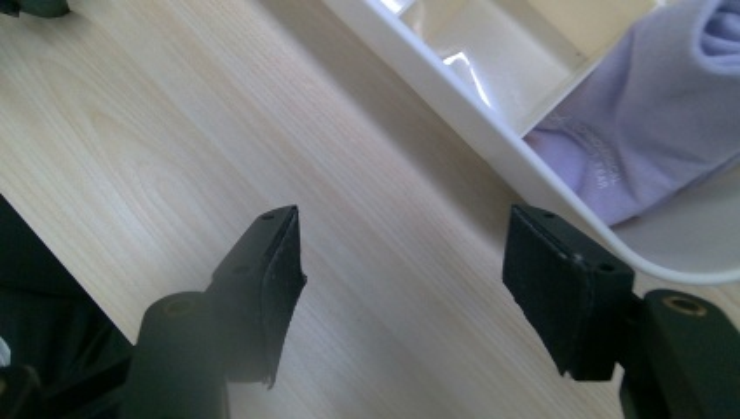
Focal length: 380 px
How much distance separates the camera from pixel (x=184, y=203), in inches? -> Roughly 7.6in
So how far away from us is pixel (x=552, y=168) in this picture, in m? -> Roughly 0.163m
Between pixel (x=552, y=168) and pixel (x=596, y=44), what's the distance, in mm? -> Roughly 55mm
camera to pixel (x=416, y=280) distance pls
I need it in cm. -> Roughly 17.7cm
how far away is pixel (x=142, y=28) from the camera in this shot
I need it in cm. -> Roughly 19.4cm
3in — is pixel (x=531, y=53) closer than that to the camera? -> No
